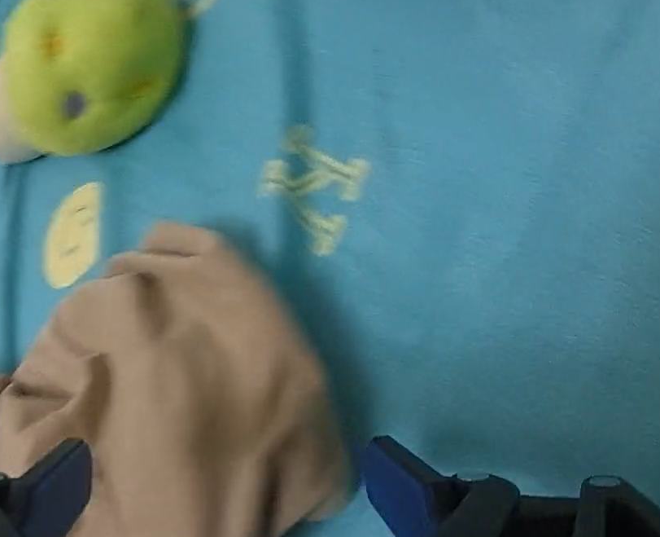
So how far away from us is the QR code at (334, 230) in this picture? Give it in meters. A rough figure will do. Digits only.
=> Not in the image
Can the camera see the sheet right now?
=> Yes
